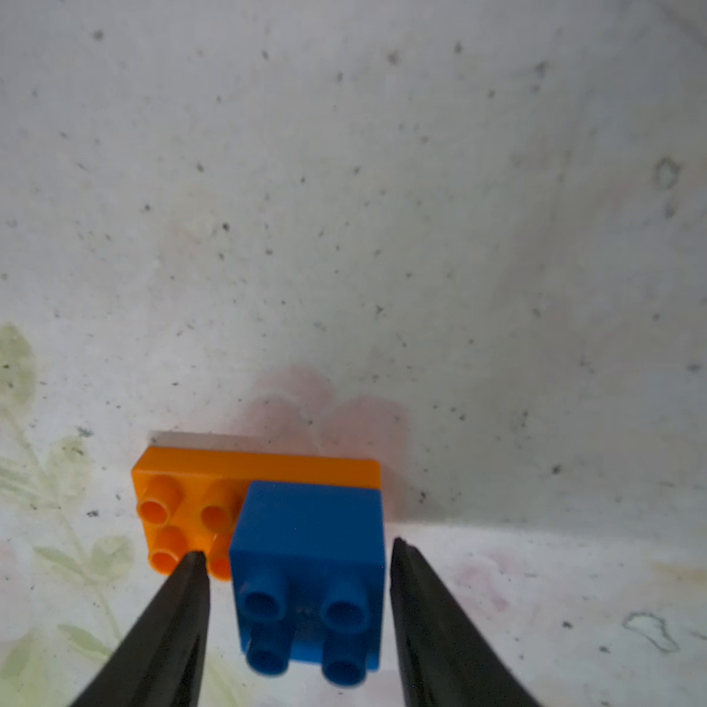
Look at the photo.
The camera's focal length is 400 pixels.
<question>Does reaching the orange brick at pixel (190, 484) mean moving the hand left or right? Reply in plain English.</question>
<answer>Left!</answer>
